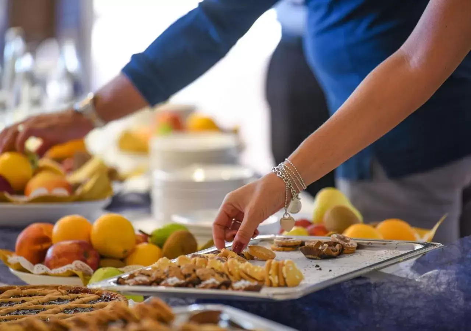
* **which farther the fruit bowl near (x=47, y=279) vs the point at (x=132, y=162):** the point at (x=132, y=162)
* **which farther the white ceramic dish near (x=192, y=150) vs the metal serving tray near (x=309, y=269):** the white ceramic dish
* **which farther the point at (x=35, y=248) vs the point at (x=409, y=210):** the point at (x=409, y=210)
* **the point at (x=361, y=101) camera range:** 1.26 m
